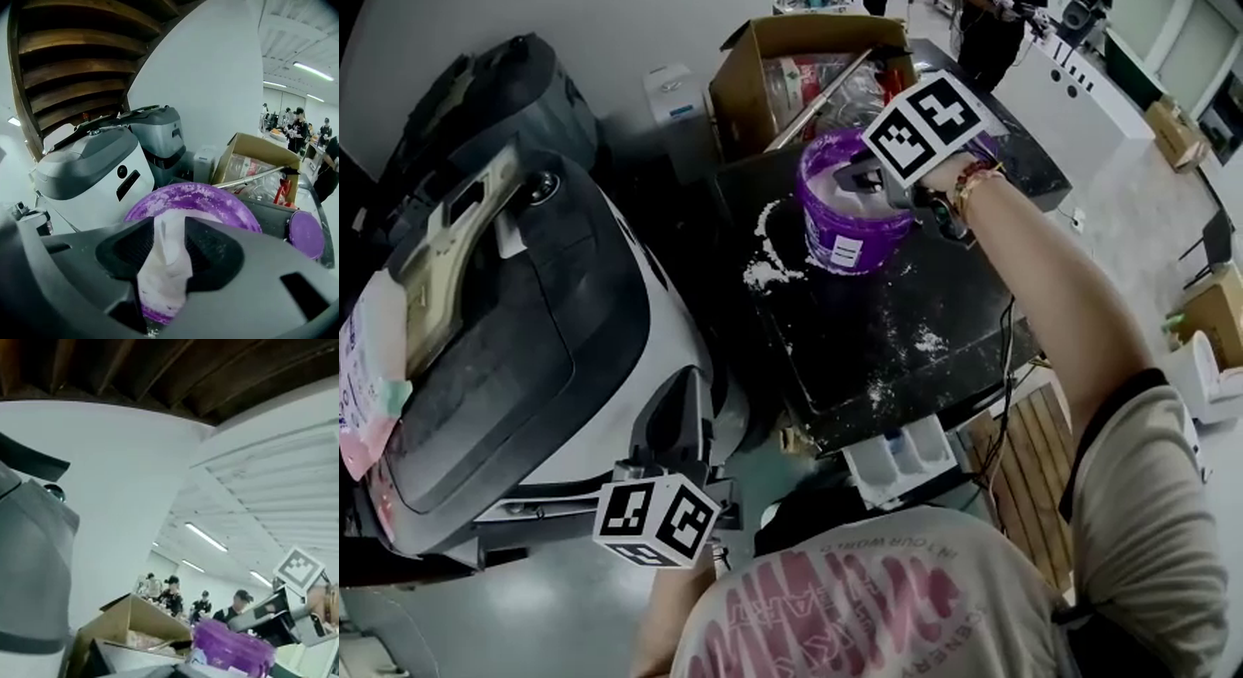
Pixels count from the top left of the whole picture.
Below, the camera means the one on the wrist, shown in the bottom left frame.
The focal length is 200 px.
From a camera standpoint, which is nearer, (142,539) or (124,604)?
(124,604)

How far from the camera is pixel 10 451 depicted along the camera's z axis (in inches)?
8.57

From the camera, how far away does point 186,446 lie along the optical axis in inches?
68.63

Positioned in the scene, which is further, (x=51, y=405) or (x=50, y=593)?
(x=51, y=405)

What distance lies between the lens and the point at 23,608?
0.271 feet

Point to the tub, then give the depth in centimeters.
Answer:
[231, 648], 25.7 centimeters

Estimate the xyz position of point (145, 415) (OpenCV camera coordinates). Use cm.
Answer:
(-17.5, -69.0, 150.8)

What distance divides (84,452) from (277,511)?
2492mm

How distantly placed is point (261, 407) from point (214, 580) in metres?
4.40

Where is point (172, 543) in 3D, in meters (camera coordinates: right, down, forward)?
(0.063, 0.813, 4.733)

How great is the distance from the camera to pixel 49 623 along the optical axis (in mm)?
99

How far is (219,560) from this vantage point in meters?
4.59

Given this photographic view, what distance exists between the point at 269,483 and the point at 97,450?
189.7 centimetres

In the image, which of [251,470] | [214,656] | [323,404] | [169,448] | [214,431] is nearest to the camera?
[214,656]

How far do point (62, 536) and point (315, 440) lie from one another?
2034mm

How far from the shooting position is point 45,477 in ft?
0.91

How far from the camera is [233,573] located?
4.72 meters

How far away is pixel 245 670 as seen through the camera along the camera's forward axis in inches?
9.42
